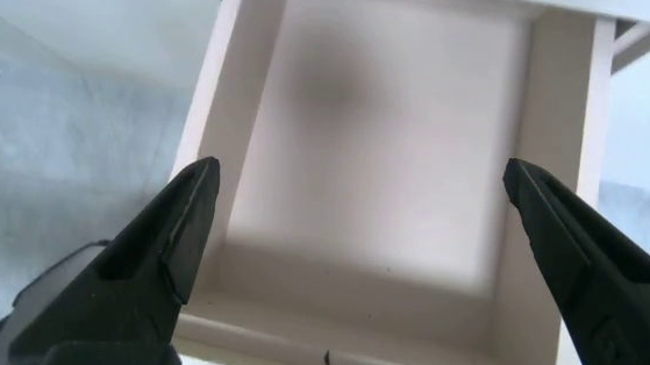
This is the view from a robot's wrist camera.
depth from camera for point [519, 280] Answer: 386 mm.
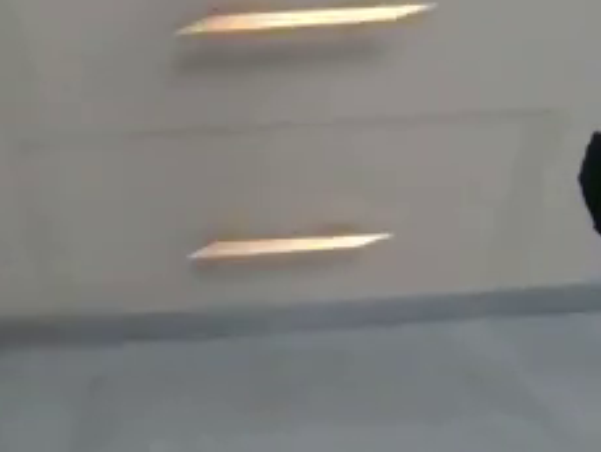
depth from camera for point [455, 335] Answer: 856 mm.
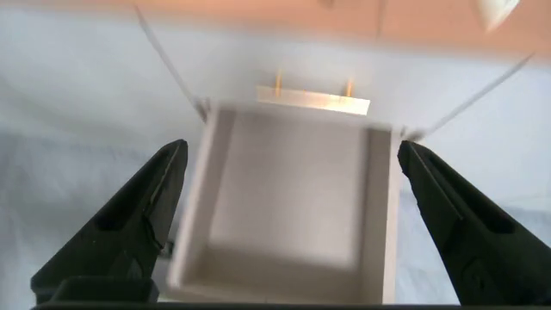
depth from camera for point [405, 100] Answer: 340 mm.
